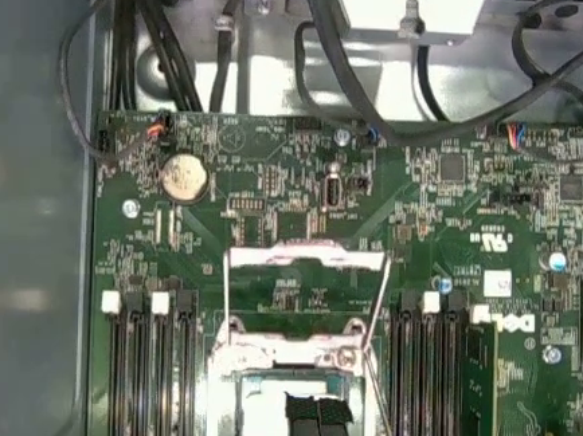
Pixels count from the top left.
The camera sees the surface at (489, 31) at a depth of 270 mm.
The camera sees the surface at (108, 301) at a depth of 220 mm.
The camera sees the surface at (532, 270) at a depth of 252 mm.
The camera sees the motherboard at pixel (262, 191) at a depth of 245 mm.
